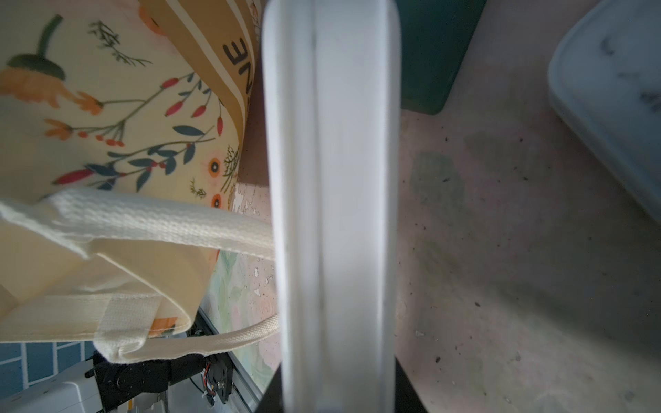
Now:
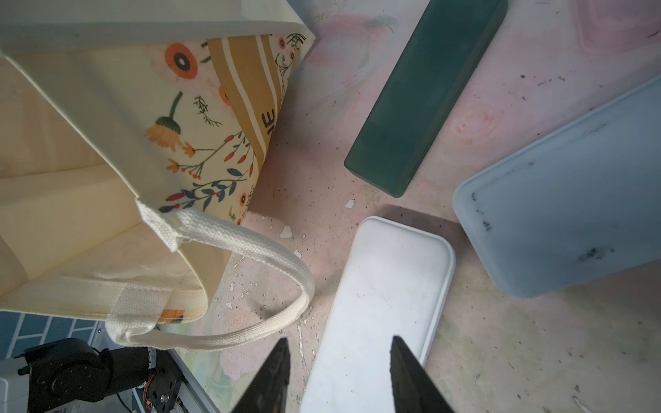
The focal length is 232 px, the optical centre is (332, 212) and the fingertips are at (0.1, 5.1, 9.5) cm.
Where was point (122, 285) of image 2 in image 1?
[108, 297]
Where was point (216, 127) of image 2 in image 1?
[141, 67]
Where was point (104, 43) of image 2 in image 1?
out of view
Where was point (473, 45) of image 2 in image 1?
out of view
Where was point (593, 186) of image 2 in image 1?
out of view
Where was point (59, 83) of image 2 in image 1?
out of view
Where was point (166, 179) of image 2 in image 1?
[48, 153]
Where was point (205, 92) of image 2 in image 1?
[111, 17]
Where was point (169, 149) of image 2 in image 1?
[46, 105]
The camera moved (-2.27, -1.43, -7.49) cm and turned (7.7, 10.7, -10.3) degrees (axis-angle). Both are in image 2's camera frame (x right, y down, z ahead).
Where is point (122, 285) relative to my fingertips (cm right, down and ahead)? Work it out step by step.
Same point in image 1: (108, 297)
Lens distortion: small
Corrected for the turn = (108, 297) rotated by (-7.7, -10.7, 10.3) degrees = (-35, 301)
Parallax in x = -35 - 122 = -157 px
Pixels from centre = -35 - 332 = -367 px
Depth = (focal length × move right - pixels from centre × move ahead) / parallax = (232 × (-2.27) - (-367) × (-7.49)) / (-157) = (-526.64 - 2748.83) / (-157) = -3275.47 / (-157) = 20.9 cm
Right of the camera ≈ -19.0 cm
Down from the camera ≈ 6.2 cm
From the fingertips = (right, down, depth) - fingertips = (-19.0, 6.2, 20.9) - (0.1, 5.1, 9.5) = (-19.1, 1.1, 11.4) cm
Between the fingers? no
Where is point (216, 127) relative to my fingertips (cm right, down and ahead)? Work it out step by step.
Same point in image 1: (141, 67)
Lens distortion: small
Corrected for the turn = (141, 67) rotated by (-7.7, -10.7, 10.3) degrees = (109, 49)
Parallax in x = 109 - 216 = -107 px
Pixels from centre = 109 - 332 = -223 px
Depth = (focal length × move right - pixels from centre × move ahead) / parallax = (232 × (-2.27) - (-223) × (-7.49)) / (-107) = (-526.64 - 1670.27) / (-107) = -2196.91 / (-107) = 20.5 cm
Right of the camera ≈ -10.2 cm
Down from the camera ≈ -7.1 cm
From the fingertips = (right, down, depth) - fingertips = (-10.2, -7.1, 20.5) - (0.1, 5.1, 9.5) = (-10.3, -12.2, 11.0) cm
Between the fingers? no
